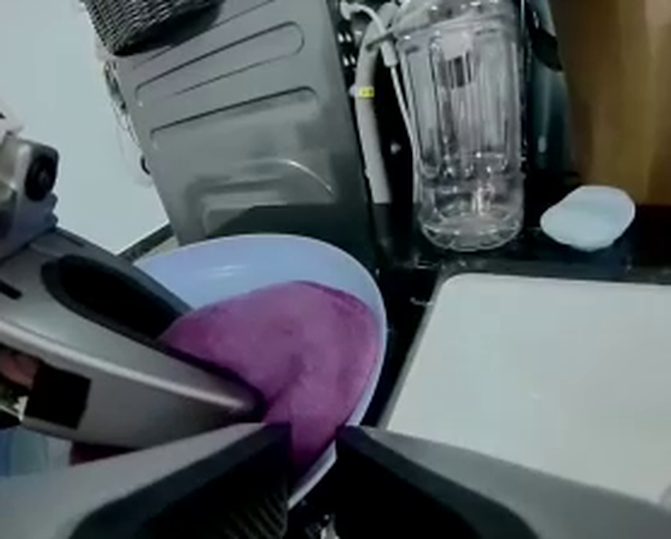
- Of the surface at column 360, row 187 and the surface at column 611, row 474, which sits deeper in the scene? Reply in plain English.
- The surface at column 360, row 187, it's more distant.
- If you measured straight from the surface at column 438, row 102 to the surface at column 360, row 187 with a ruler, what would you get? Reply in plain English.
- Just about 12 in.
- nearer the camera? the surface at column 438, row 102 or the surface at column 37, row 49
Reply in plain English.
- Closer: the surface at column 438, row 102
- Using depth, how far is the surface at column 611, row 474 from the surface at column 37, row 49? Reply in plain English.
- ~91 in
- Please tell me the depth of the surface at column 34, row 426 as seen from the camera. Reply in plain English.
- The surface at column 34, row 426 sits about 3 in away.
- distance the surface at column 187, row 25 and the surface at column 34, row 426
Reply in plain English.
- Around 25 in.
